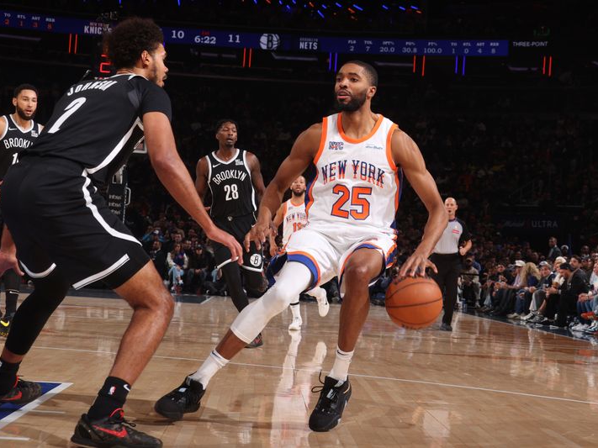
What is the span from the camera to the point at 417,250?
370 centimetres

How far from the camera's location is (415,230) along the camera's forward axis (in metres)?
21.4

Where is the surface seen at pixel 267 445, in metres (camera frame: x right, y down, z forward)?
(-0.13, 0.92, 2.90)

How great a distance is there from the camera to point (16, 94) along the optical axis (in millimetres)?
5926

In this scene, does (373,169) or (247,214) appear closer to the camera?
(373,169)

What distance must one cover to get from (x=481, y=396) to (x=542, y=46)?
23.5 meters

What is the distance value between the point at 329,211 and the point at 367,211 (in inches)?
8.7

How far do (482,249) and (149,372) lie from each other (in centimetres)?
1579

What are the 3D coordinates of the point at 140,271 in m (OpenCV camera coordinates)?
(-0.65, 0.20, 2.85)

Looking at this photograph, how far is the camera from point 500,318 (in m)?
13.7

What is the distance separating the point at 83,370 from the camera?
448cm

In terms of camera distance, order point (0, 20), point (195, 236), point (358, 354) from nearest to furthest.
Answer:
point (358, 354) < point (195, 236) < point (0, 20)

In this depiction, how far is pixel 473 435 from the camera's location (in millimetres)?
3254

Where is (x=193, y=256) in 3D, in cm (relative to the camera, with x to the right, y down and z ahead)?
(-254, 79, 1667)

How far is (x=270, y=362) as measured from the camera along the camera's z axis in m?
5.33

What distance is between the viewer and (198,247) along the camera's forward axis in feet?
55.2

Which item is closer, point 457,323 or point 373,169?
point 373,169

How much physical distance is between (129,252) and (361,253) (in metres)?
1.34

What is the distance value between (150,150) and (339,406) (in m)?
1.56

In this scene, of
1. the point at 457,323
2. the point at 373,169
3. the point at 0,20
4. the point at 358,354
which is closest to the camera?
the point at 373,169

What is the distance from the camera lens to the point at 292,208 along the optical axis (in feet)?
28.7

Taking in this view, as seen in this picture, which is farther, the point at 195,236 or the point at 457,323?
the point at 195,236

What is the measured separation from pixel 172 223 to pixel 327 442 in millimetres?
17748
